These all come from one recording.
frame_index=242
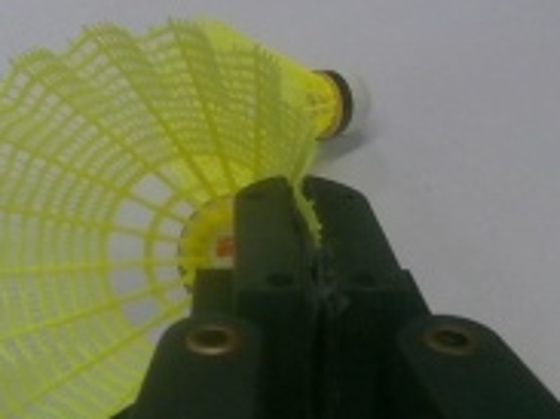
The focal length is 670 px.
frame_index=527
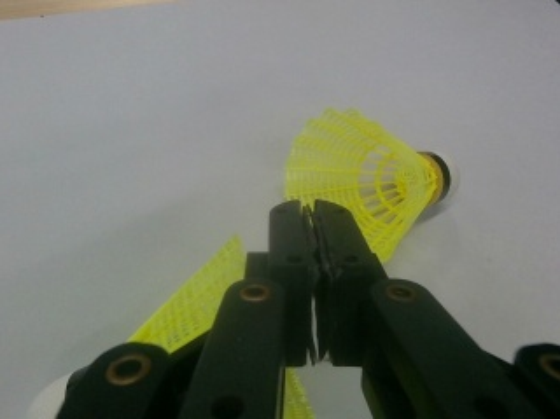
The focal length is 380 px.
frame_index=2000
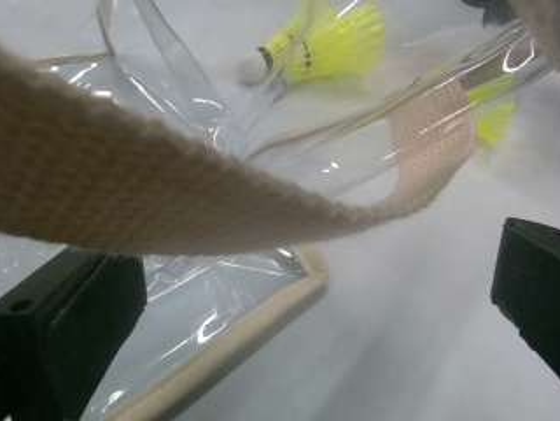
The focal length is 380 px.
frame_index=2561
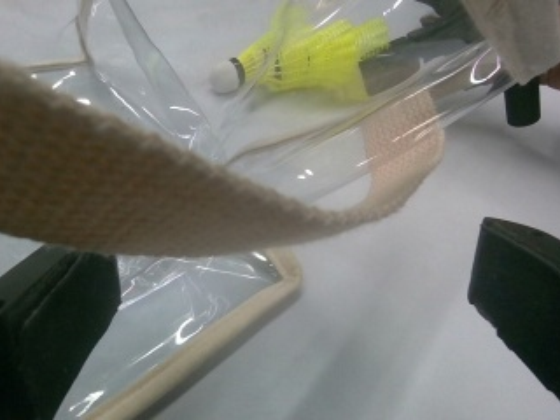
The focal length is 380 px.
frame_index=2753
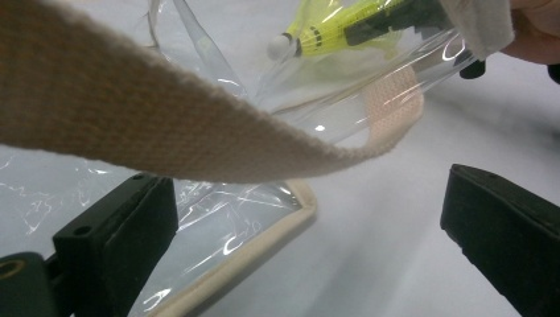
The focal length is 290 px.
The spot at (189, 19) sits fourteen inches from the camera.
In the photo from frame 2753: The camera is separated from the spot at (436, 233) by eight inches.
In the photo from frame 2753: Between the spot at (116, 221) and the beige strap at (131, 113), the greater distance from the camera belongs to the spot at (116, 221).
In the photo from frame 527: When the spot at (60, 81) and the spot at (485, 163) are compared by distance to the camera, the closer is the spot at (60, 81).
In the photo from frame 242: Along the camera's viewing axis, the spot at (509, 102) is twelve inches out.
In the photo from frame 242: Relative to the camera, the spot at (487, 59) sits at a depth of thirteen inches.
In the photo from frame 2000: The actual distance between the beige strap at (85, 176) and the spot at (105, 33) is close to thirteen inches.
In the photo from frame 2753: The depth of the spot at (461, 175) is three inches.
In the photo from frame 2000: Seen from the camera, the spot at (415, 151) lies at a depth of five inches.
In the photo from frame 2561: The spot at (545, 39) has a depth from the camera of three inches.
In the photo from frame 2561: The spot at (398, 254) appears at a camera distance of nine inches.
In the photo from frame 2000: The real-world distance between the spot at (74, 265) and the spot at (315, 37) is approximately ten inches.
